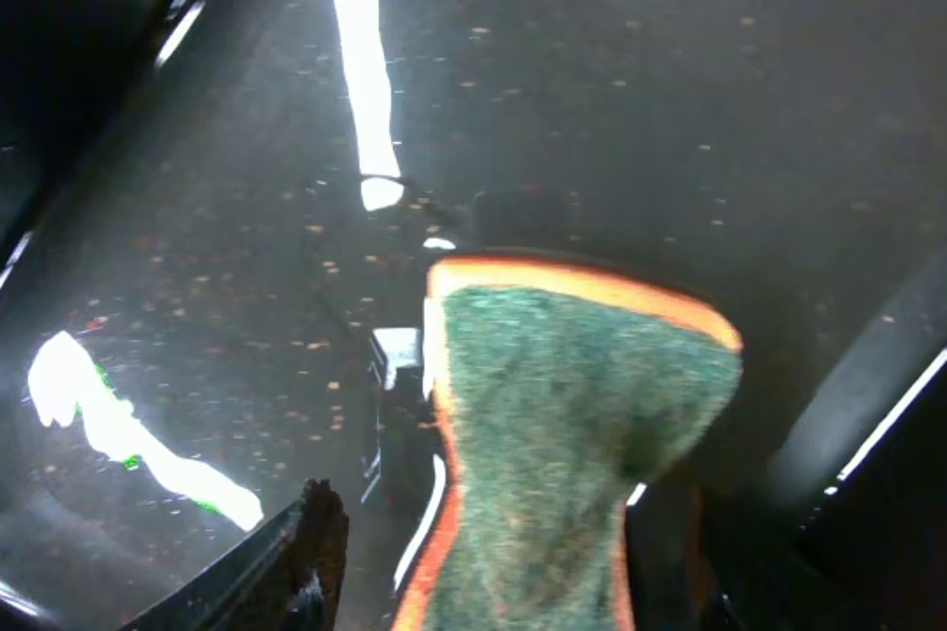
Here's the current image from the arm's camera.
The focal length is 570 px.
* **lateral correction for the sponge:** right: 14 mm
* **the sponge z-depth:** 110 mm
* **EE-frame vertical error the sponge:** up: 16 mm
